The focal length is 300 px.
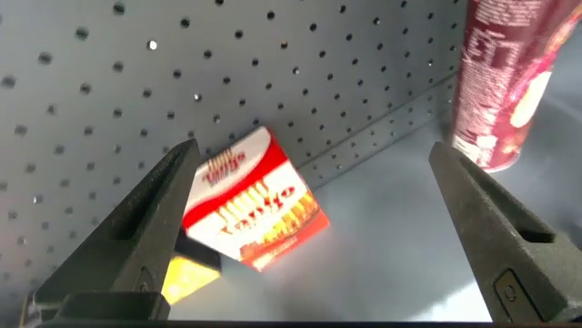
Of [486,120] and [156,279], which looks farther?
[486,120]

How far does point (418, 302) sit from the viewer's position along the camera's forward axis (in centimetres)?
26.9

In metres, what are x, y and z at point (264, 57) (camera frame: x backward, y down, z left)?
(-0.222, -0.082, 0.018)

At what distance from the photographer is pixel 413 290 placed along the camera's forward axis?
0.904 ft

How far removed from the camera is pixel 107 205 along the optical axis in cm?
25.9

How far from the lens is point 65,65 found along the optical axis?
0.569 ft

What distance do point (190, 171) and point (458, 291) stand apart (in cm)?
26.5

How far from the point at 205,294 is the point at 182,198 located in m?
0.280

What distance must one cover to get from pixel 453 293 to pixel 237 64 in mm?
267

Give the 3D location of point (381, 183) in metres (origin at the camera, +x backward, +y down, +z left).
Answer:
(-0.346, 0.019, -0.108)

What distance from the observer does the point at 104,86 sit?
19.1cm

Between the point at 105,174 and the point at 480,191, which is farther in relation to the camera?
the point at 105,174

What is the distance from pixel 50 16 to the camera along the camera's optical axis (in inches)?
6.14

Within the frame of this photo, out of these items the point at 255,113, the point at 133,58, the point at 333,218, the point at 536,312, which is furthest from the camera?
the point at 333,218

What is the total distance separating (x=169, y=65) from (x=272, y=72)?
7.6 centimetres

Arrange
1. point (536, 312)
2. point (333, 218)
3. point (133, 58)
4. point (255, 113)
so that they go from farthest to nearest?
point (333, 218), point (255, 113), point (133, 58), point (536, 312)

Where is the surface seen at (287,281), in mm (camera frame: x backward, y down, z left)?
(-322, 123, 1)

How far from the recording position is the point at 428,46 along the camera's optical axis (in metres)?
0.276

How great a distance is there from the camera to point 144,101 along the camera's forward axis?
209 mm

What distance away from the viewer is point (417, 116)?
346 millimetres

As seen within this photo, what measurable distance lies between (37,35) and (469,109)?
0.301 metres

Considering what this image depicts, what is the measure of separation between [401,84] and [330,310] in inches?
9.23
